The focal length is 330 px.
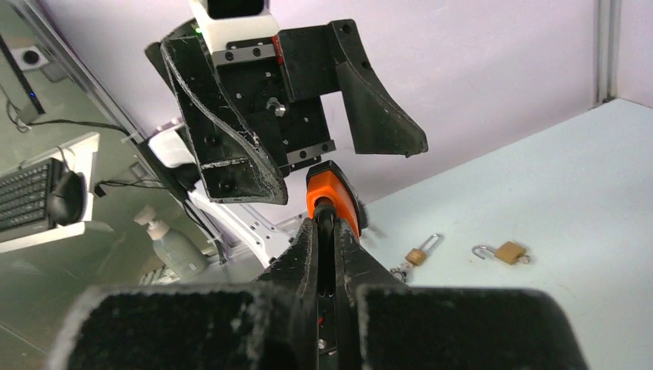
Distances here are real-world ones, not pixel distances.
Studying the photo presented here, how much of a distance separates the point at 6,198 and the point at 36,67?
0.301 meters

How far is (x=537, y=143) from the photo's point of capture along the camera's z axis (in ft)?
2.400

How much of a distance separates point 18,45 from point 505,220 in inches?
36.97

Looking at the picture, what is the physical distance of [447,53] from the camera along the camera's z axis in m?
0.715

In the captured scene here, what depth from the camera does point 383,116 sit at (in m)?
0.218

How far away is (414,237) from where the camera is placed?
65.7 centimetres

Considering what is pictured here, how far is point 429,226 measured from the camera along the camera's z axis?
2.189 feet

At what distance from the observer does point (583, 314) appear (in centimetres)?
43.0

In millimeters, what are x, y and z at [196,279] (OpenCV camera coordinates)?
(-340, 239, 847)

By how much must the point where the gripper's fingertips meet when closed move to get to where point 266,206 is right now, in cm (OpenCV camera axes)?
(-16.4, 3.4, 71.5)

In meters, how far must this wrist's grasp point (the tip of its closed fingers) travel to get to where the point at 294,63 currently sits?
0.137

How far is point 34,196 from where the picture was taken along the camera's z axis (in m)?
0.652

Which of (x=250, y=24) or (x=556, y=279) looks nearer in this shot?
(x=250, y=24)

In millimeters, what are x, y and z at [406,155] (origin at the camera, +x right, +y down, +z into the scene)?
(50, -20, 211)

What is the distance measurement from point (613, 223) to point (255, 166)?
593mm

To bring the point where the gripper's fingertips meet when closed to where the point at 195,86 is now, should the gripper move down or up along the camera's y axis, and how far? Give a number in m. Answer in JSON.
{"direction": "up", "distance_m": 0.073}

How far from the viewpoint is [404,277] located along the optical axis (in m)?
0.589

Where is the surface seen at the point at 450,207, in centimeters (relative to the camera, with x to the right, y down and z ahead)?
(25.1, 4.4, 68.2)

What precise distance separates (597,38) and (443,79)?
13.59 inches

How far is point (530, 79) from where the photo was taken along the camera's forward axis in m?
0.764

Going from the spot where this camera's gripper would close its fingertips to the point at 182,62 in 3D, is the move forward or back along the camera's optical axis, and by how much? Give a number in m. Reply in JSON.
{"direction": "forward", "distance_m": 0.037}

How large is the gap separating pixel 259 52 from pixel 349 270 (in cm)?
19.2

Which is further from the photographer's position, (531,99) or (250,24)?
(531,99)

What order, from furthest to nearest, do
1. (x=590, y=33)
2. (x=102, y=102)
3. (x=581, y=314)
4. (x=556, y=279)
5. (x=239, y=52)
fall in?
1. (x=590, y=33)
2. (x=102, y=102)
3. (x=556, y=279)
4. (x=581, y=314)
5. (x=239, y=52)

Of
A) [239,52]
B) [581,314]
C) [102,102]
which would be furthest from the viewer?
[102,102]

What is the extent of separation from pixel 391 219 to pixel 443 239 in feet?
0.438

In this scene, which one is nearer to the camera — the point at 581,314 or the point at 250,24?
the point at 250,24
